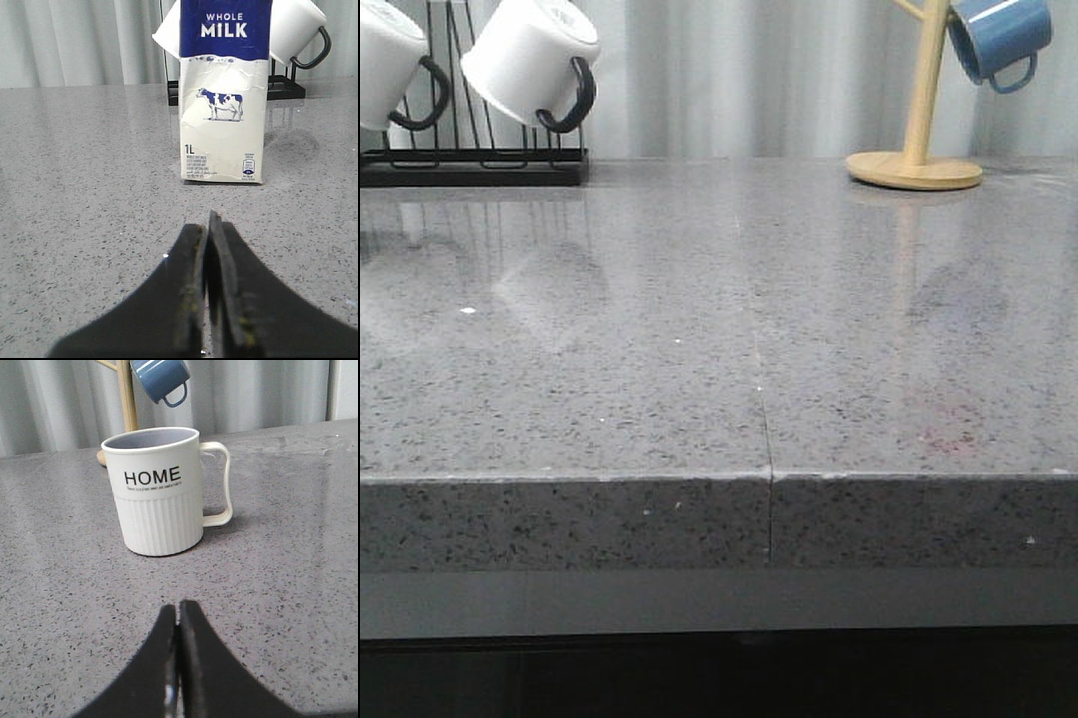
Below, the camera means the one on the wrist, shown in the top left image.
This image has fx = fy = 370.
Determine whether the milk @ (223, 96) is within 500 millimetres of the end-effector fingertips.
Yes.
